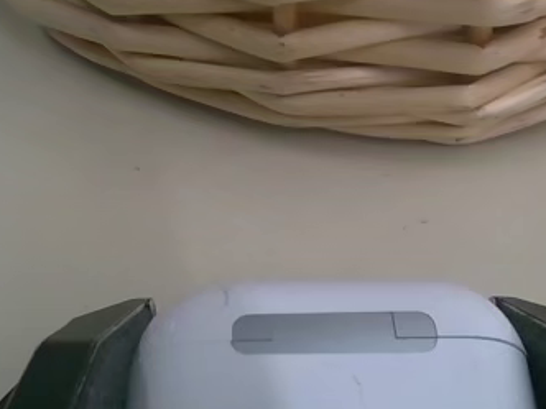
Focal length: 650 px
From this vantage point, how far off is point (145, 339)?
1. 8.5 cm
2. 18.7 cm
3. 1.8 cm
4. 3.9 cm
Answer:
1
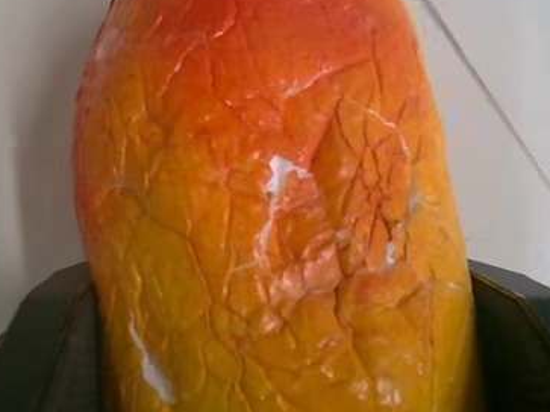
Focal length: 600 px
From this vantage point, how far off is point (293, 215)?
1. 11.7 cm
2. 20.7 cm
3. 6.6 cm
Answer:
3
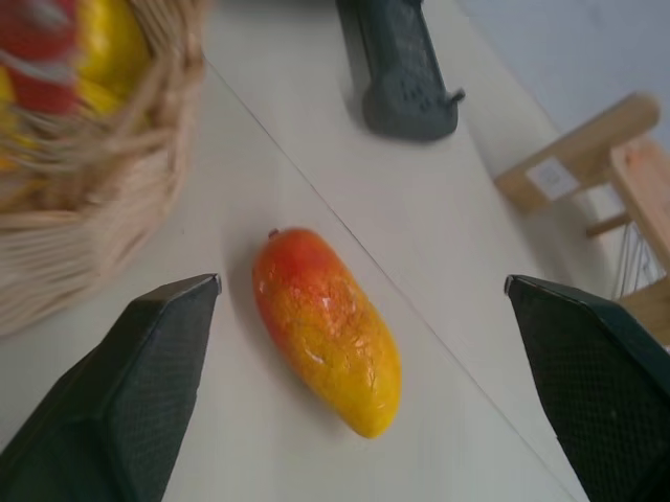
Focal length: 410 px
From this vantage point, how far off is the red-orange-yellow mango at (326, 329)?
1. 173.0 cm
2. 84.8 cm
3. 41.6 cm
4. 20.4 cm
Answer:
4
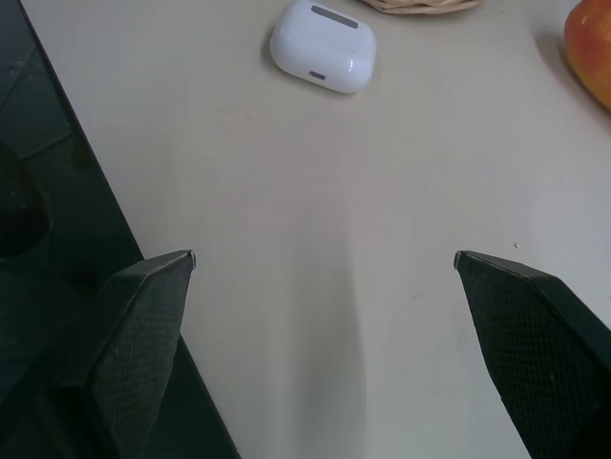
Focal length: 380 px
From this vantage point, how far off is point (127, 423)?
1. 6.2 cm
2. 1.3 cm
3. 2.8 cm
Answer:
1
